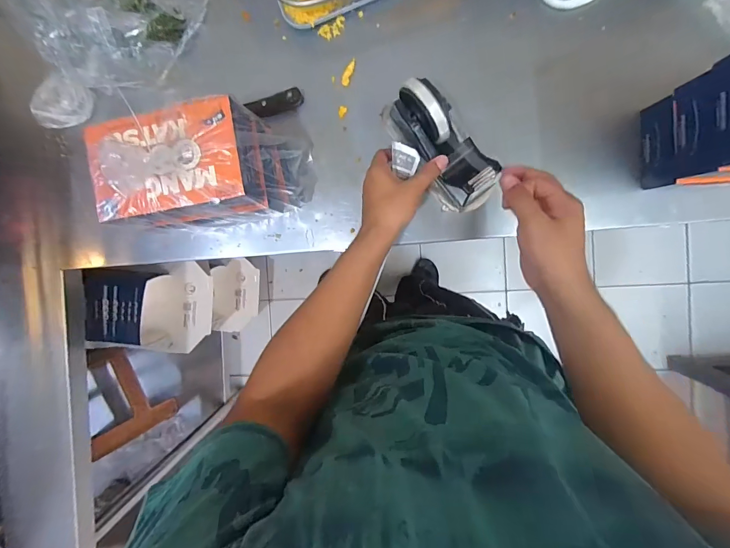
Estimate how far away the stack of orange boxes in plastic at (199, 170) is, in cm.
47.7
